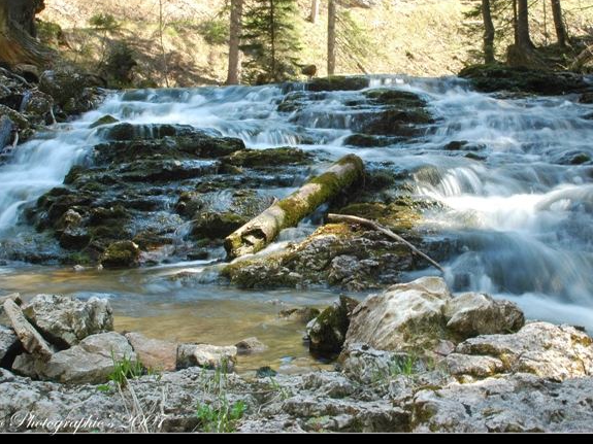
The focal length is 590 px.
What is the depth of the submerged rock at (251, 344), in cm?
368.4
